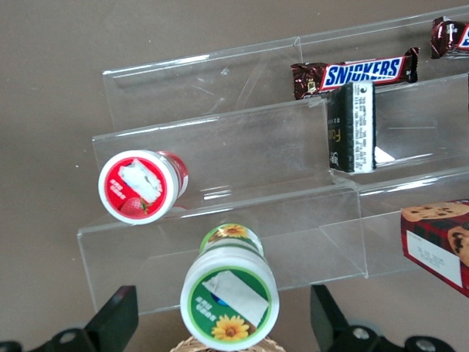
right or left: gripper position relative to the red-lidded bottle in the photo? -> right
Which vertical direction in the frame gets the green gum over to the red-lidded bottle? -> up
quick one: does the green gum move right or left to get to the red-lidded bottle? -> left
